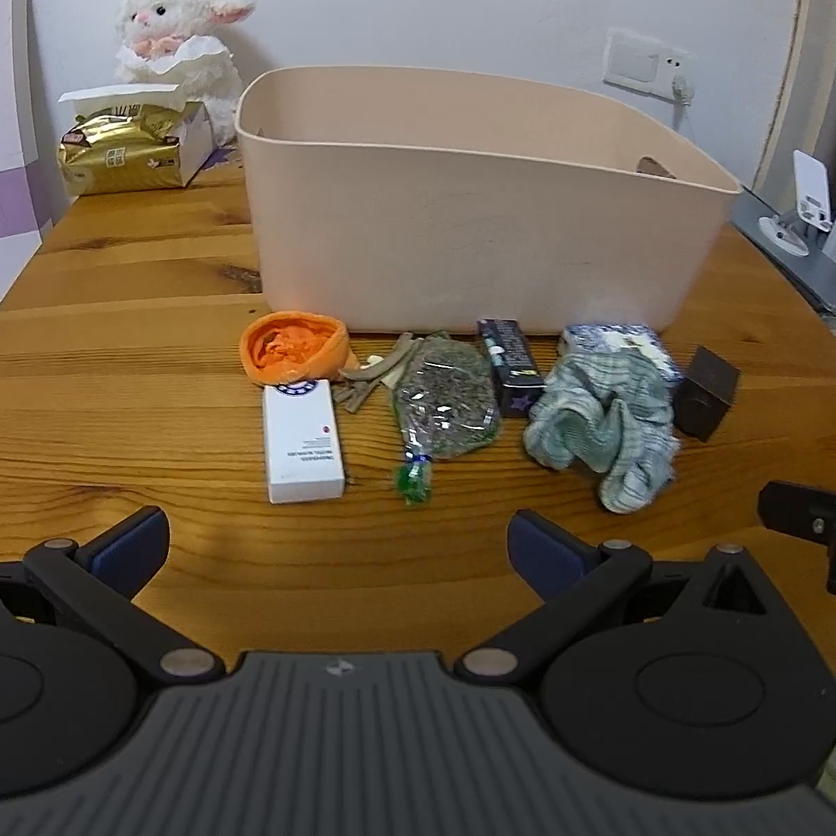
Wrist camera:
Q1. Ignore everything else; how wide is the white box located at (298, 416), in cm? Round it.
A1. 3 cm

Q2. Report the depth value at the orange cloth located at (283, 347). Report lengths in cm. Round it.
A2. 26 cm

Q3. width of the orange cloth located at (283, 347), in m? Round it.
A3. 0.05 m

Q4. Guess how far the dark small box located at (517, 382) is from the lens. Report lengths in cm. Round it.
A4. 24 cm

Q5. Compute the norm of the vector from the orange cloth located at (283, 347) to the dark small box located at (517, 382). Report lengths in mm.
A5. 117 mm

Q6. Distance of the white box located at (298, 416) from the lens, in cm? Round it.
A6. 23 cm

